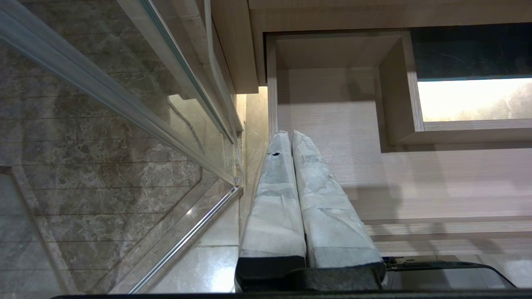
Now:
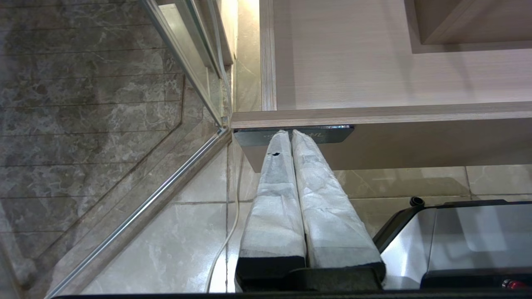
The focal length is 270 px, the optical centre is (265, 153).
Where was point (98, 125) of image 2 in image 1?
[133, 181]
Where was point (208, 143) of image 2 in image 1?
[224, 198]
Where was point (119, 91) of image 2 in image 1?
[149, 151]
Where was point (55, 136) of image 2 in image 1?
[98, 189]
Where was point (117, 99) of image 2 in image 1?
[148, 158]
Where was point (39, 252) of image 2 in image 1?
[90, 286]
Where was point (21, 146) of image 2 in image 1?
[71, 198]
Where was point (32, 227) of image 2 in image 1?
[83, 266]
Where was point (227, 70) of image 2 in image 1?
[238, 136]
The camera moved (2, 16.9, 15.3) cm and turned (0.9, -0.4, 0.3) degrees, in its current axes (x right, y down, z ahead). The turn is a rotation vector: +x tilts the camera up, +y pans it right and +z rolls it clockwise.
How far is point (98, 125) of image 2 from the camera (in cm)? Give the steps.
Match in image 1: (133, 181)
Lens distortion: small
Without the rotation = (133, 181) rotated by (-0.9, 0.4, -0.3) degrees = (135, 186)
Shift in y = 186 - 125 = 61 px
Pixels from centre = 186 - 153 = 33 px
Depth = (focal length · move down - pixels from centre · move ahead) / shift = (270 · 16.9 - 33 · 15.3) / 61 = (4563 - 504.9) / 61 = 4058.1 / 61 = 66.5 cm
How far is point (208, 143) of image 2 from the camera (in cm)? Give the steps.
Match in image 1: (224, 198)
Lens distortion: small
Without the rotation = (224, 198) rotated by (-0.9, 0.4, -0.3) degrees = (226, 203)
Shift in y = 203 - 143 = 60 px
Pixels from centre = 203 - 153 = 50 px
Depth = (focal length · move down - pixels from centre · move ahead) / shift = (270 · 16.9 - 50 · 15.3) / 60 = (4563 - 765) / 60 = 3798 / 60 = 63.3 cm
